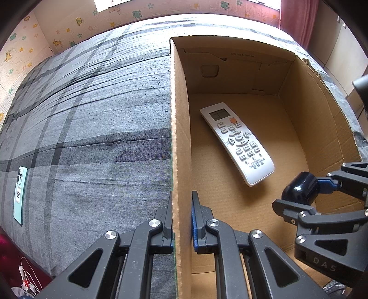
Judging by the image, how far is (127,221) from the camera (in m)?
0.164

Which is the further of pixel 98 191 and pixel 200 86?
pixel 200 86

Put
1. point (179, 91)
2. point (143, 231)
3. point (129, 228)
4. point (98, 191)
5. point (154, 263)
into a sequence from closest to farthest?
point (143, 231) → point (179, 91) → point (154, 263) → point (129, 228) → point (98, 191)

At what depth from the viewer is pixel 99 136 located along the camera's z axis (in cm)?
22.5

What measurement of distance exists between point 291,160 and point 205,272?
0.205 metres

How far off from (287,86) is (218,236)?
28.4cm

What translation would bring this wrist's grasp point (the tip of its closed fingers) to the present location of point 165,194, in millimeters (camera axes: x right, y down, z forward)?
(-20, 10, 45)

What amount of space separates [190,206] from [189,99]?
19.5cm

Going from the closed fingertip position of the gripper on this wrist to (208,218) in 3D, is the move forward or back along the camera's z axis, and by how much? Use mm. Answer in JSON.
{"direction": "back", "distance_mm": 44}

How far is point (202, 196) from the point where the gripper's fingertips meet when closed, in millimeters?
51

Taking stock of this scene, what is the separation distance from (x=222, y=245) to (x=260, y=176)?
11.9cm

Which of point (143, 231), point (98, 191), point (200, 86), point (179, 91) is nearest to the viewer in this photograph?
point (143, 231)

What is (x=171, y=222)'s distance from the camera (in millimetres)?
78

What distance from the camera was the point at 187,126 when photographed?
112mm

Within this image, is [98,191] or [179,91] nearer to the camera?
[179,91]

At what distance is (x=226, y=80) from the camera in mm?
210

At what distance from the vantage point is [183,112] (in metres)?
0.110

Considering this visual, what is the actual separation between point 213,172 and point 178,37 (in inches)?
7.61

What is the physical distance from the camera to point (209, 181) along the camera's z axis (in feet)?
0.587

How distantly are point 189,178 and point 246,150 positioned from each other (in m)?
0.102

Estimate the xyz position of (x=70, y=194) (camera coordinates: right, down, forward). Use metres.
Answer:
(-0.189, 0.059, 0.183)

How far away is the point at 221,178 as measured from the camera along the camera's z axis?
0.587ft

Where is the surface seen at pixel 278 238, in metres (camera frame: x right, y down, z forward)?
(0.132, 0.108, 0.138)

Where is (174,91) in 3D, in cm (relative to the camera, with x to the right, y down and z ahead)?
(-0.5, -4.9, 9.3)

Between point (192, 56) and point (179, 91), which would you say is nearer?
point (179, 91)

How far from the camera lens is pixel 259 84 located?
213mm

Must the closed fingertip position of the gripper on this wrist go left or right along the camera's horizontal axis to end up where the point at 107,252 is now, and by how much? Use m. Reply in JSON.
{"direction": "left", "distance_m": 0.037}
